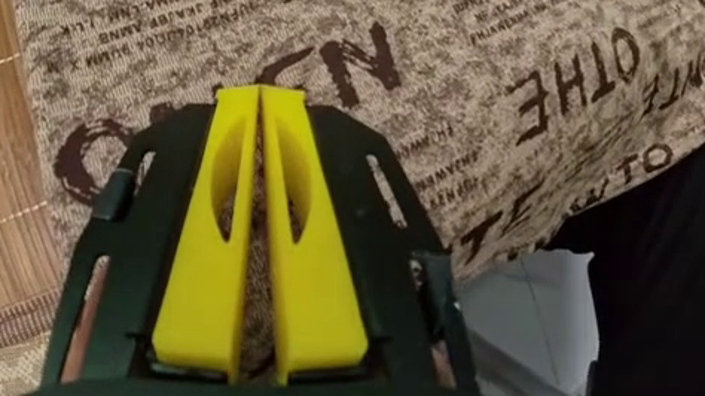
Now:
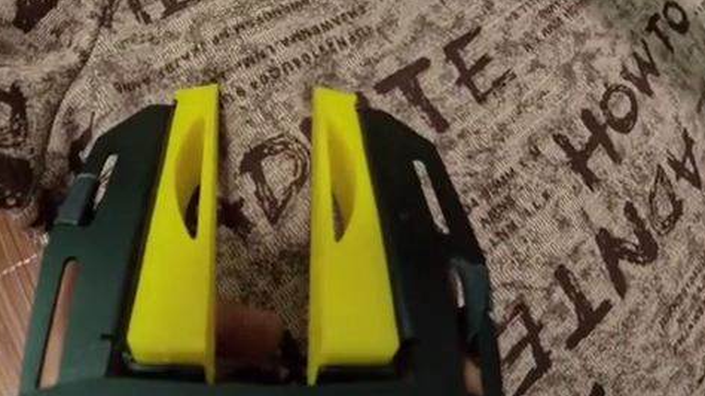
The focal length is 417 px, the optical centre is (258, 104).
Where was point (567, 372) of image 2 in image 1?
[341, 2]
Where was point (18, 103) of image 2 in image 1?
out of view
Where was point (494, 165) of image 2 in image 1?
out of view
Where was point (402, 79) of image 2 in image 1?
out of view
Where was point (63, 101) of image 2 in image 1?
out of view
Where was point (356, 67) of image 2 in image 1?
out of view
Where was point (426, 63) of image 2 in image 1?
out of view
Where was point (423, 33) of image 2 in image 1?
out of view
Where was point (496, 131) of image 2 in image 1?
out of view
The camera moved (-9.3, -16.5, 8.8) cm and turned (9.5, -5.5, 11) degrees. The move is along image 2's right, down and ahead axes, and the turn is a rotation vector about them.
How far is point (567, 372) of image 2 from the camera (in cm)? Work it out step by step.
Match in image 1: (341, 2)
Lens distortion: too large to triangulate
Estimated depth ~ 14.9 cm
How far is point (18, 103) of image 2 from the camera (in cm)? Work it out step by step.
Match in image 1: out of view, so can't triangulate
Estimated depth ~ 17.3 cm
